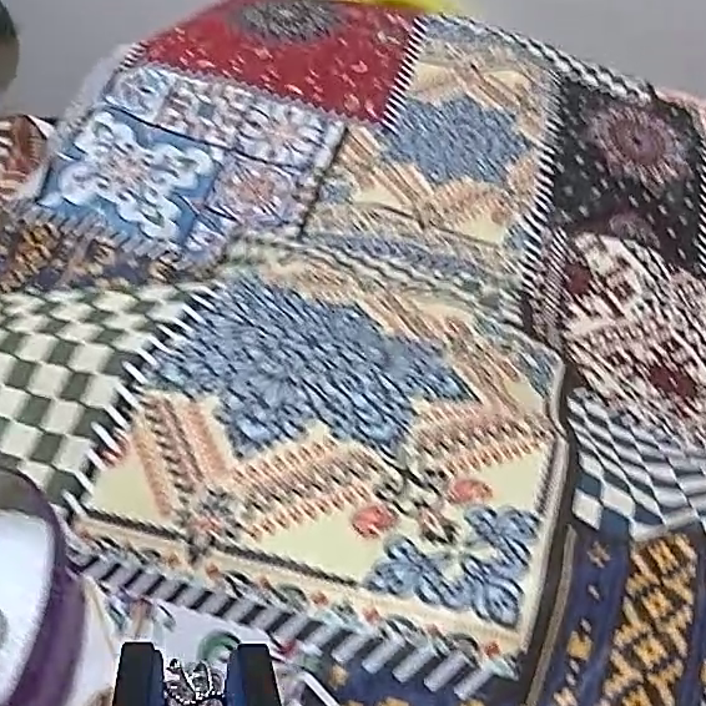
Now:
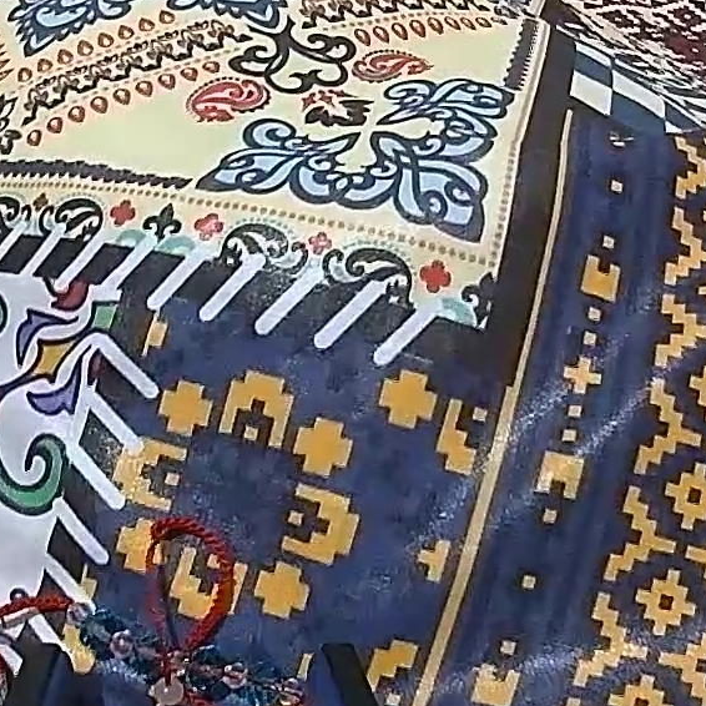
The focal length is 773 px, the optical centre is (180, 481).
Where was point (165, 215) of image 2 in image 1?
[344, 604]
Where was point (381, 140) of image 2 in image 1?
[465, 560]
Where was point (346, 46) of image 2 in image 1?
[442, 478]
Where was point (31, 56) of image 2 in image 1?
[240, 461]
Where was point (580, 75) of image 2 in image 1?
[581, 493]
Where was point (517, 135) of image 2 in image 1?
[541, 559]
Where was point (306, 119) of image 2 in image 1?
[421, 537]
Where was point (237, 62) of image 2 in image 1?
[377, 490]
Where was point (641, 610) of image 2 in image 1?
out of view
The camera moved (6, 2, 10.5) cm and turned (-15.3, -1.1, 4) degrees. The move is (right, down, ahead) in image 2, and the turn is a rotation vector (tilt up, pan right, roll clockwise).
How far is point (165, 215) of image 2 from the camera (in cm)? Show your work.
In image 1: (344, 604)
Lens distortion: too large to triangulate
Estimated depth: about 13.5 cm
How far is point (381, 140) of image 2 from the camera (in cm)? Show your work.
In image 1: (465, 560)
Lens distortion: too large to triangulate
Estimated depth: about 13.2 cm
